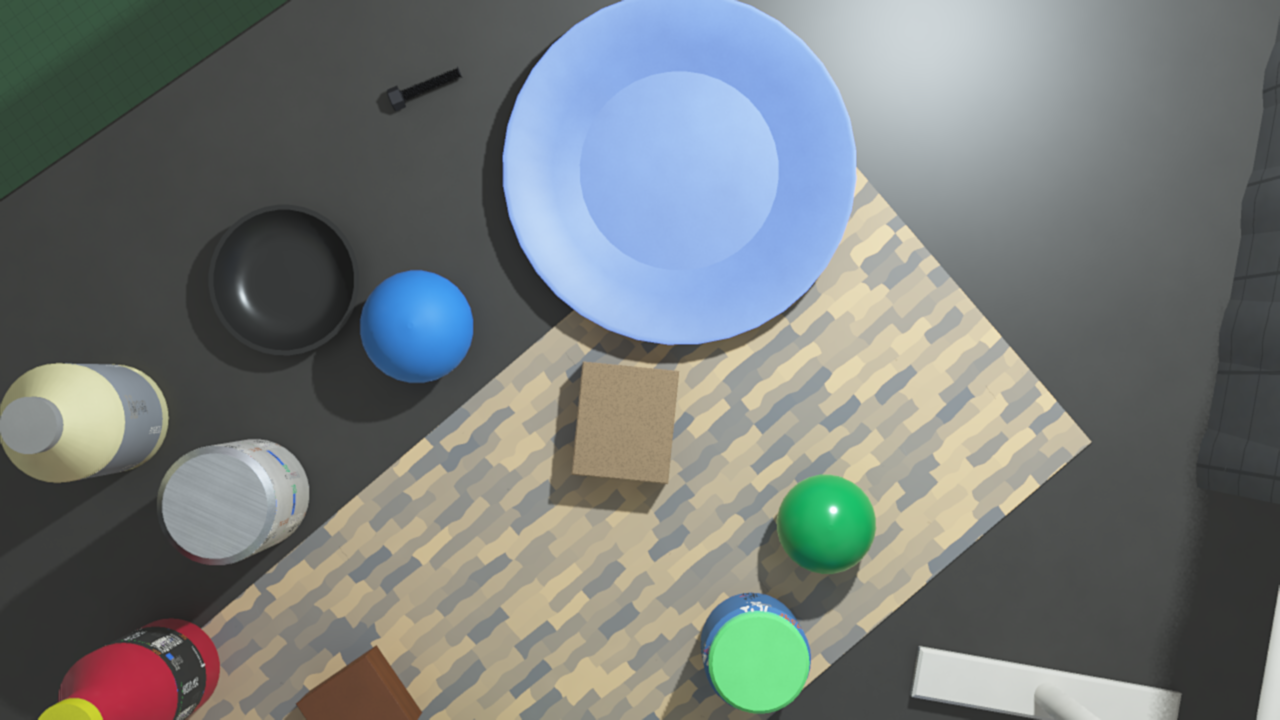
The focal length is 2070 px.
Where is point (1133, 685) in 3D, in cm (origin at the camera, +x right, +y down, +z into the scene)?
(29.8, 19.6, 125.0)

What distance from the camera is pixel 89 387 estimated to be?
3.708ft

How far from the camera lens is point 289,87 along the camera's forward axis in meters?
1.263

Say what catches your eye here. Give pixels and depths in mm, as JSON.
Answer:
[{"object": "can", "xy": [232, 500], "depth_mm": 1140}, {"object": "jar", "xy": [755, 653], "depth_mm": 1164}]

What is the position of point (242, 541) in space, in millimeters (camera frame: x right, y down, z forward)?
(-219, 100, 1139)

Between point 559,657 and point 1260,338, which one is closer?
point 1260,338

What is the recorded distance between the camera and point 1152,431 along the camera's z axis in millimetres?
1261

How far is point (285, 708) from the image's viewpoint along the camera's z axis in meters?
1.258

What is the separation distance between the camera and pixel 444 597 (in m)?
1.259

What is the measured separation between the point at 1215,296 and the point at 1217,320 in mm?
15

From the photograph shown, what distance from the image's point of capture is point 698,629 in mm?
1258

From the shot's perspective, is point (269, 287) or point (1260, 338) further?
point (269, 287)

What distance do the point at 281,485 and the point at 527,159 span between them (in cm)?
24.6

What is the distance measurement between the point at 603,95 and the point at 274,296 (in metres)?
0.234

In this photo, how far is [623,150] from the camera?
4.122 feet

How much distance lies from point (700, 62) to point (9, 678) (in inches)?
22.16

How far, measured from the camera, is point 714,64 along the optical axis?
1.254 m
